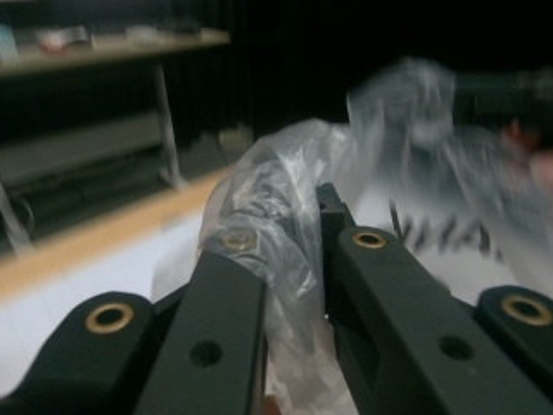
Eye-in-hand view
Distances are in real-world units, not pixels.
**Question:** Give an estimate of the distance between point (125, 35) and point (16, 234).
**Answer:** 0.90 metres

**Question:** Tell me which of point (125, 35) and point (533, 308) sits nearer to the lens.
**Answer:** point (533, 308)

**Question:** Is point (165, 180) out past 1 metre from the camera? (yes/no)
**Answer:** yes

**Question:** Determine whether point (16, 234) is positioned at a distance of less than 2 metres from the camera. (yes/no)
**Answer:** yes

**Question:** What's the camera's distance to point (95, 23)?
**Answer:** 1.42 metres

